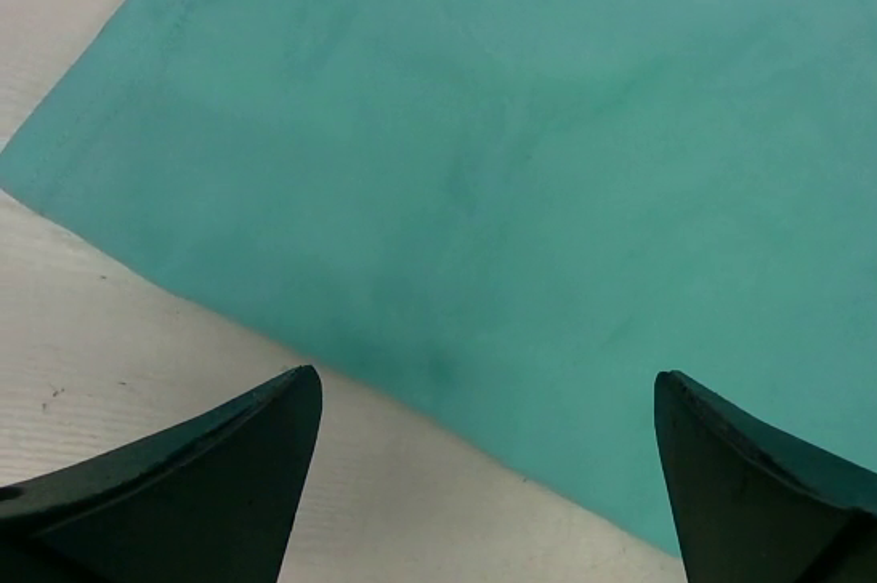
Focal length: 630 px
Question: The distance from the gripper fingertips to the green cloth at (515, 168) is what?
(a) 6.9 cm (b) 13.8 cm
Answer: b

